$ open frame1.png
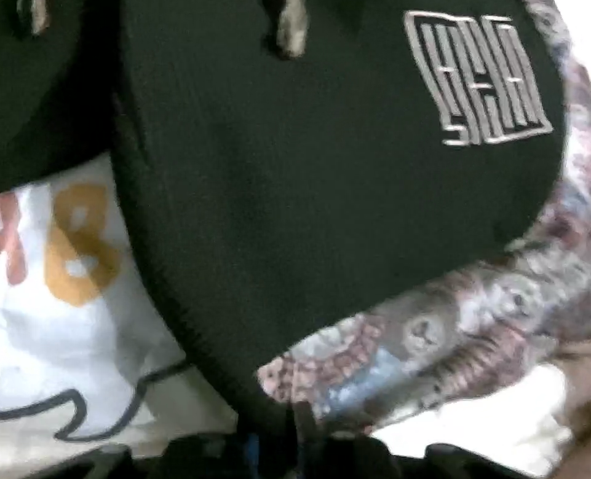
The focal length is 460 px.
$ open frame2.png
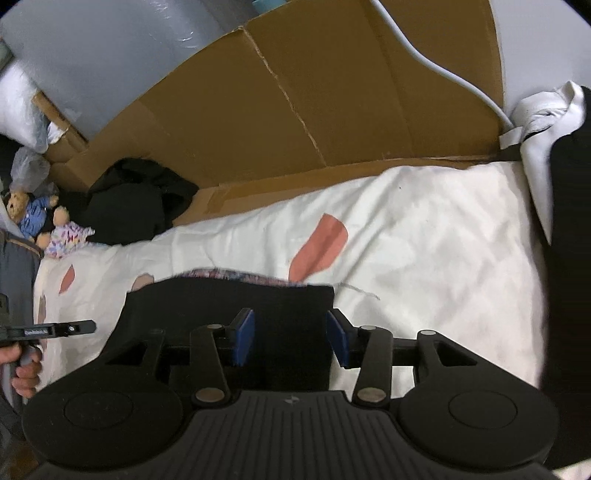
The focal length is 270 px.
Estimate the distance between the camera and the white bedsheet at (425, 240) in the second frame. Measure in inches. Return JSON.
{"value_in": 8.4}
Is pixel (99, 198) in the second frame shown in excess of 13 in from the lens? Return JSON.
{"value": true}
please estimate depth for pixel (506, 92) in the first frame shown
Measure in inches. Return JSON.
{"value_in": 8.7}
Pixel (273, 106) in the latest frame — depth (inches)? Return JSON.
{"value_in": 11.5}
